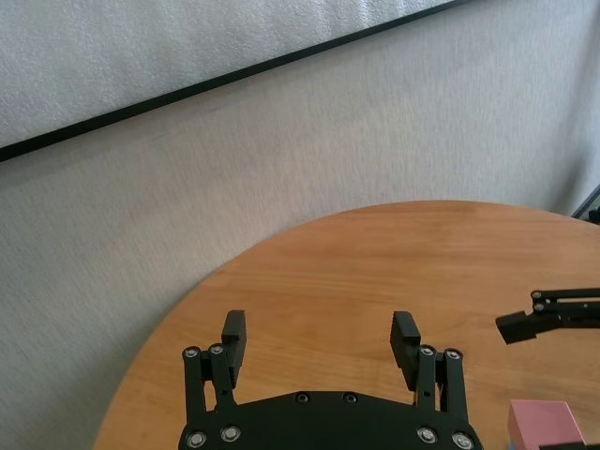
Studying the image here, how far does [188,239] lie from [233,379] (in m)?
0.388

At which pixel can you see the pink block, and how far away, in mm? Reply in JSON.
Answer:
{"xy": [544, 422], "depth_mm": 211}

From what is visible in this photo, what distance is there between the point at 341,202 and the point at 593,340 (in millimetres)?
427

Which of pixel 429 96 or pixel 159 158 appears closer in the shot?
pixel 159 158

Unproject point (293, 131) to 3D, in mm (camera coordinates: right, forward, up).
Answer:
(-3, 566, 150)

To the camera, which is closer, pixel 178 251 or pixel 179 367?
pixel 179 367

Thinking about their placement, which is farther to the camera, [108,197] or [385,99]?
[385,99]

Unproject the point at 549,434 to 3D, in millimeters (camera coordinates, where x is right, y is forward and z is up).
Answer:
(143, 205, -116)

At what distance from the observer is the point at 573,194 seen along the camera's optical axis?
1542 mm

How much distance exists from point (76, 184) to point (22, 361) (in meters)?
0.214

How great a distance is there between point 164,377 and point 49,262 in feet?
0.601

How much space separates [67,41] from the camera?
1.132 feet

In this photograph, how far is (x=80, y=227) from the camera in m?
0.417

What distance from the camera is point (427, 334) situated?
0.356 m

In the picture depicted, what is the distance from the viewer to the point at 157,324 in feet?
1.675

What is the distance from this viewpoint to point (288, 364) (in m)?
0.365

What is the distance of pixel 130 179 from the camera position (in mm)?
437

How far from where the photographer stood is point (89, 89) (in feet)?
1.197
